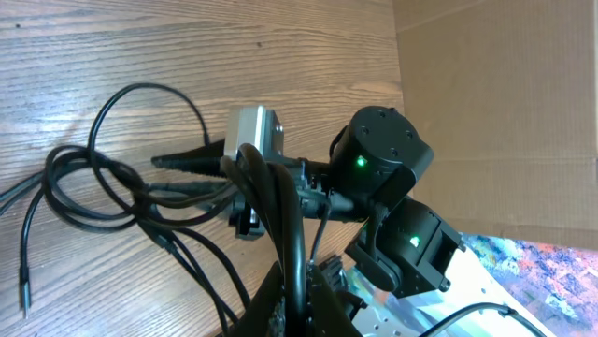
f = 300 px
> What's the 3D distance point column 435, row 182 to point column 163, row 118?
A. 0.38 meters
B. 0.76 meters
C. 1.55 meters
B
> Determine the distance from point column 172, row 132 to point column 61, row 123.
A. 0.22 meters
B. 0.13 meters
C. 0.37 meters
B
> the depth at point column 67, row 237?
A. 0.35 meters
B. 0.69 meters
A
